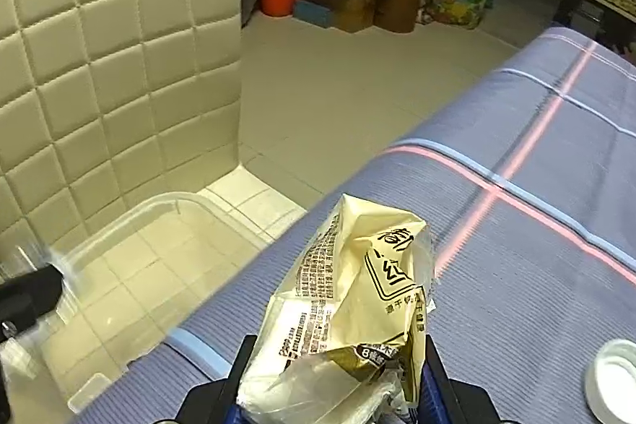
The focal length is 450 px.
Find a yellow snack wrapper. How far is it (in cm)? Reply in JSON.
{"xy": [340, 347], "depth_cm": 9.5}
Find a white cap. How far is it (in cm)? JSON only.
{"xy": [621, 382], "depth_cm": 15.7}
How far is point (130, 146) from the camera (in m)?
0.486
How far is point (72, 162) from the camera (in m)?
0.428
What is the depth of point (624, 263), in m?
0.212
